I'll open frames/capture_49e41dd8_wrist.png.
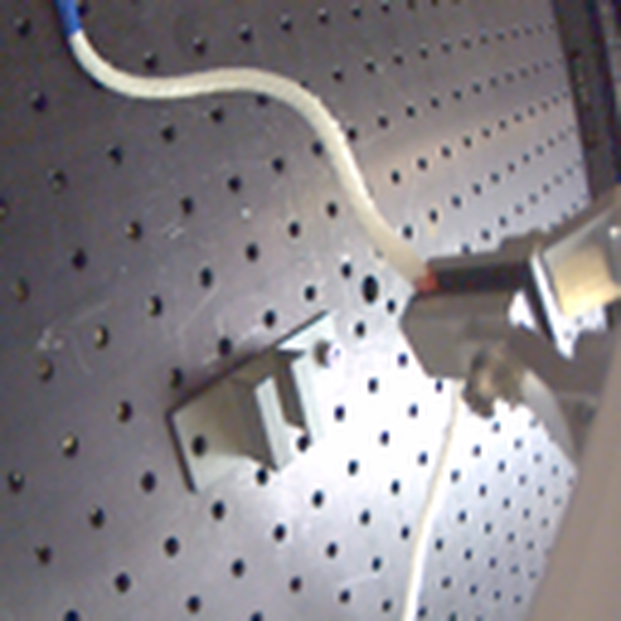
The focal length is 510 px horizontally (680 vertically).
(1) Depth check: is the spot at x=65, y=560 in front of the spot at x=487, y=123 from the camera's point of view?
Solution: yes
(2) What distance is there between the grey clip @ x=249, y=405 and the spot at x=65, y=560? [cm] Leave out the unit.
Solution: 8.7
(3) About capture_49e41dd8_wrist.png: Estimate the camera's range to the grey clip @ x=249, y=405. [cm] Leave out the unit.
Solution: 19.7
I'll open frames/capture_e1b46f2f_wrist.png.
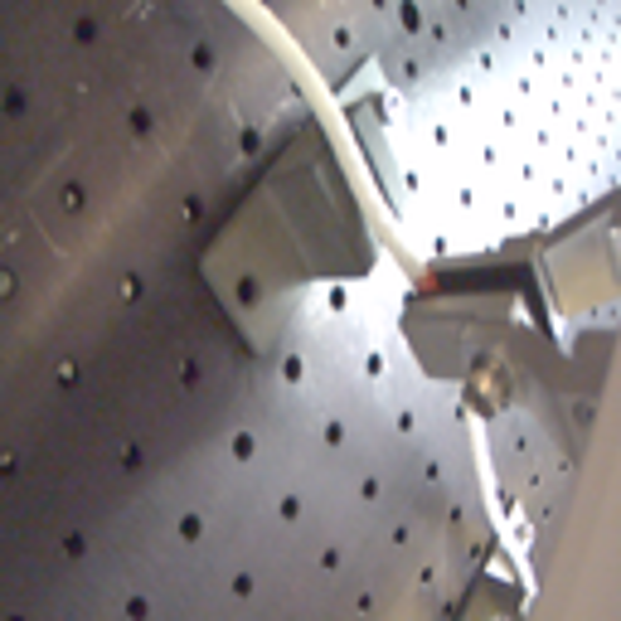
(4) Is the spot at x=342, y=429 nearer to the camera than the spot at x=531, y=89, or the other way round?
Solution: spot at x=342, y=429
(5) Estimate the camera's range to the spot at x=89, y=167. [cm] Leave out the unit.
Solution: 11.7
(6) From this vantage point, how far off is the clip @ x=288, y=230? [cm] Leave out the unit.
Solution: 14.8
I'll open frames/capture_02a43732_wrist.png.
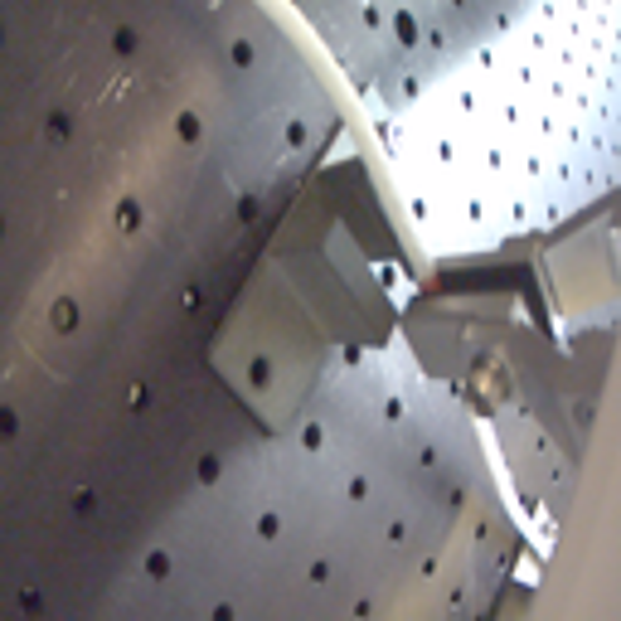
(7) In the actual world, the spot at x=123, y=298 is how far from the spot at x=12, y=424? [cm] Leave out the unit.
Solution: 3.5
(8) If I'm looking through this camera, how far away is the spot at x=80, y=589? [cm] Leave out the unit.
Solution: 10.9
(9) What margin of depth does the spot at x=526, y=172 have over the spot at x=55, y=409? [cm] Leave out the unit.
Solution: 11.2
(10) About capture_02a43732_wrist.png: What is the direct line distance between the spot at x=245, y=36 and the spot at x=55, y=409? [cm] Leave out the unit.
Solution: 8.8
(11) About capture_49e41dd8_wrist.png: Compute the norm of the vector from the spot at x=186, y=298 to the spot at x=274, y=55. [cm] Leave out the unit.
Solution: 9.2
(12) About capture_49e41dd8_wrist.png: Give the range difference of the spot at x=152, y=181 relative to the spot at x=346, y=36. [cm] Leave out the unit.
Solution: -5.6
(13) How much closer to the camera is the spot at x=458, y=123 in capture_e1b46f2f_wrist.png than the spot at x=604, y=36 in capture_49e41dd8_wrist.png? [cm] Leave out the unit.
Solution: 27.2
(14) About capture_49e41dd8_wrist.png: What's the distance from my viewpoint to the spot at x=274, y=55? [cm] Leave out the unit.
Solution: 22.1
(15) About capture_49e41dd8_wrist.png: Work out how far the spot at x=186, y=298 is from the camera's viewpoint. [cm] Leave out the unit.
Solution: 20.0
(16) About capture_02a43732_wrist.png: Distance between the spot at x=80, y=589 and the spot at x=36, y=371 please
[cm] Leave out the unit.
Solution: 4.2
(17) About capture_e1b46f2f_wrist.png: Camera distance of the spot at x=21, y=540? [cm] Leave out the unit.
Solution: 10.9
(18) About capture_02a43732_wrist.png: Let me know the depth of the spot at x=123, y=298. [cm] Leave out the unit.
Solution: 11.5
